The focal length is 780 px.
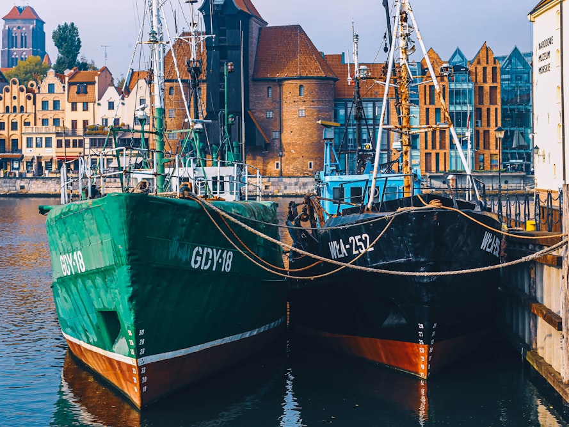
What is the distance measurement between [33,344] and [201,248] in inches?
315

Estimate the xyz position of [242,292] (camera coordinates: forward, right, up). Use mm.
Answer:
(16825, -910, -1710)

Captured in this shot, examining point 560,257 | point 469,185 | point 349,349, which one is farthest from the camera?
point 469,185

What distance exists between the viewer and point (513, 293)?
18.5 m

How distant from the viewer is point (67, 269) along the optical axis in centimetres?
1628

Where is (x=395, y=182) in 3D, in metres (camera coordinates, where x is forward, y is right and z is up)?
(23.68, 3.39, 0.93)

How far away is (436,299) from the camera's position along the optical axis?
1575 centimetres

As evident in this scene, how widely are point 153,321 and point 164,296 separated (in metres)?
0.49

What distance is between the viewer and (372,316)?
1721 centimetres

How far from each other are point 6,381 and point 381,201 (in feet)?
30.1

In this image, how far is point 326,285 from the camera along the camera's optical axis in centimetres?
1868

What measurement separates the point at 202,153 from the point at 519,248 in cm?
1419

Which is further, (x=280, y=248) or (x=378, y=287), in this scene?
(x=280, y=248)

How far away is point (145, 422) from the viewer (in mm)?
13978

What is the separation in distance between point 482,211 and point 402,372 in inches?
155

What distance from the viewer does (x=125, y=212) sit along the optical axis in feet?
44.7

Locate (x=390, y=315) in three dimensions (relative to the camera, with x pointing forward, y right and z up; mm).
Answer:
(16738, 2270, -2201)

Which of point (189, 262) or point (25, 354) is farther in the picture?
point (25, 354)

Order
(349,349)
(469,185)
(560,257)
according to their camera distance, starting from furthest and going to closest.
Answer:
(469,185) > (349,349) > (560,257)

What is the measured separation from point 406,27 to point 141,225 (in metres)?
9.82

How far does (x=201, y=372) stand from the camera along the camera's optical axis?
629 inches

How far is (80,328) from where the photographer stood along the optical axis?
16.5 meters

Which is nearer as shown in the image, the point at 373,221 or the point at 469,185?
the point at 373,221
